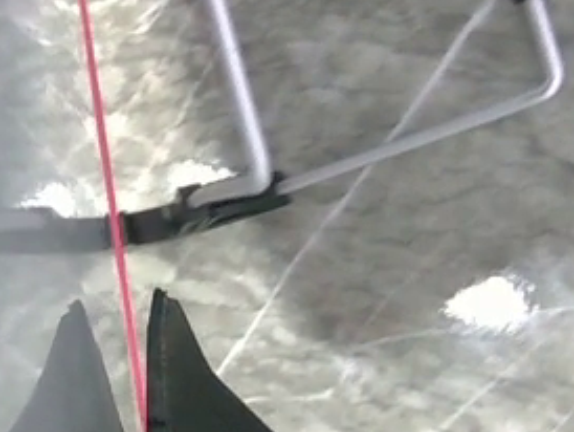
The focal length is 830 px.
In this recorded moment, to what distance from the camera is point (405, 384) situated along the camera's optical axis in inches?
11.42

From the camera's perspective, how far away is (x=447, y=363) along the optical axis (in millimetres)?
281

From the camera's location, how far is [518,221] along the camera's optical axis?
0.264 metres

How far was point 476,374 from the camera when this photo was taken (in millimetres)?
277

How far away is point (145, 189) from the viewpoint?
33.8 cm

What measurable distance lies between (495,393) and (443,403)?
18 mm

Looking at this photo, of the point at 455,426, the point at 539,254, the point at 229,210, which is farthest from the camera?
the point at 229,210

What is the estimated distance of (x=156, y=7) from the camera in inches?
12.74

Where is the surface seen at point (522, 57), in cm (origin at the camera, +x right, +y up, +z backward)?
(6.9, 4.7, -25.6)

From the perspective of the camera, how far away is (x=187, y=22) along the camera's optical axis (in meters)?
0.316

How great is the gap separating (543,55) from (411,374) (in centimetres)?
11.1

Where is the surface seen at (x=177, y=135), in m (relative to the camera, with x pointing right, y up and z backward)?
(-0.044, 0.032, -0.326)

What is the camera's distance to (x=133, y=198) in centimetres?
34.2

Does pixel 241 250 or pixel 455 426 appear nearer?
pixel 455 426

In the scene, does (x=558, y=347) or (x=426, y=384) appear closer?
(x=558, y=347)

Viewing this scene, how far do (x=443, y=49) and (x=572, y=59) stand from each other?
0.038 metres

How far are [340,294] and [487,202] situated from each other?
0.062 m

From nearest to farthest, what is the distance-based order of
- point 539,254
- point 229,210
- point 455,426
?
point 539,254
point 455,426
point 229,210

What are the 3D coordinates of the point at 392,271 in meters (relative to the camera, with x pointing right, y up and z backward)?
(0.035, -0.019, -0.287)

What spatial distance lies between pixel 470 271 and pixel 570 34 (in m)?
0.077

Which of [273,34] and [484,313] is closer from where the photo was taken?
[484,313]

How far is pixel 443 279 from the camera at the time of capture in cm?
27.8
